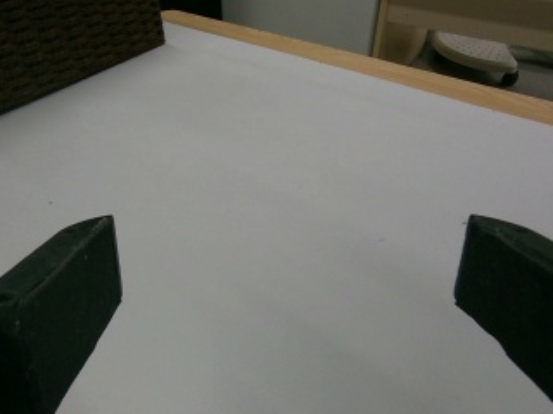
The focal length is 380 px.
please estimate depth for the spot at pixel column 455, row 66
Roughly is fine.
1.74 m
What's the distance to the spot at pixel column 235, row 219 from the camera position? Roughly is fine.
0.27 m
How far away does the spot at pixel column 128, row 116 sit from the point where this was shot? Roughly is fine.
0.38 m
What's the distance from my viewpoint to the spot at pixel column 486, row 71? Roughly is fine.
1.68 m
